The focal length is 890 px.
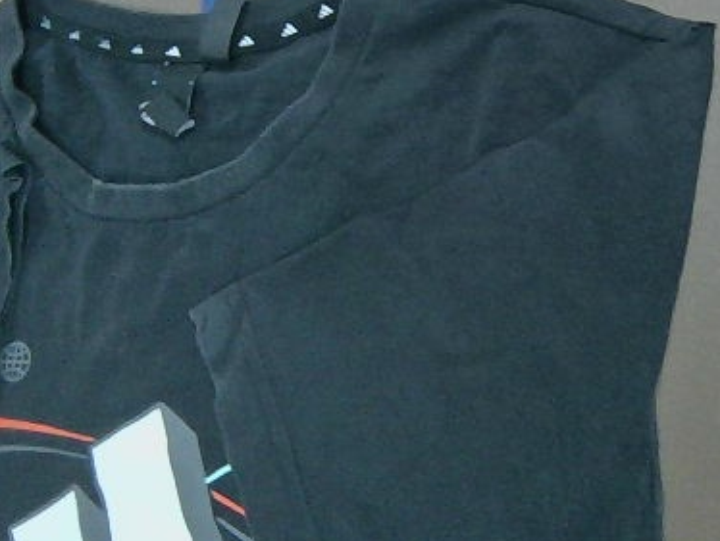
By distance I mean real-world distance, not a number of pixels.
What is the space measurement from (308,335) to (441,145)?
90 mm

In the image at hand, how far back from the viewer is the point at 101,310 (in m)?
0.400

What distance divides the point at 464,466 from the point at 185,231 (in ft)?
0.513

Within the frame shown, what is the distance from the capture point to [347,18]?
0.363m

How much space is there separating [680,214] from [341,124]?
0.466 feet

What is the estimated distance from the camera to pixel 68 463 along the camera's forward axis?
39.4 centimetres

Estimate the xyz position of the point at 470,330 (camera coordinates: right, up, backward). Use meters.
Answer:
(0.040, -0.022, -0.324)

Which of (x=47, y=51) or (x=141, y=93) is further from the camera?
(x=47, y=51)

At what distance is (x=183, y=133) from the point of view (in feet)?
1.298

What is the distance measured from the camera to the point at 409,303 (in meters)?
0.337

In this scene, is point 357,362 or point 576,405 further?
point 357,362

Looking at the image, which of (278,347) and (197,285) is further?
(197,285)

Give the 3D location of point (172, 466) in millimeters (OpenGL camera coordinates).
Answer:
(-73, -77, -372)

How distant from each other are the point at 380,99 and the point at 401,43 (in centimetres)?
2.4

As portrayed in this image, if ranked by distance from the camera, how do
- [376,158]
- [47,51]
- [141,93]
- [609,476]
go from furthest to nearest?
1. [47,51]
2. [141,93]
3. [376,158]
4. [609,476]

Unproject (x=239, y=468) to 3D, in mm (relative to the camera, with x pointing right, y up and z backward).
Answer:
(-45, -75, -354)

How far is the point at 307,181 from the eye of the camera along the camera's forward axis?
36.6 centimetres

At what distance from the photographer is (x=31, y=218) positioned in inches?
16.76

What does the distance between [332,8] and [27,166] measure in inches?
6.47

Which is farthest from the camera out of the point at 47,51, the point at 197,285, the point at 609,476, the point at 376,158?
the point at 47,51

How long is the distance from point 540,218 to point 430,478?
10.0 cm

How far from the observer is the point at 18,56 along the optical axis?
1.446ft

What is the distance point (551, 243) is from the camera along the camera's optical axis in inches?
12.38
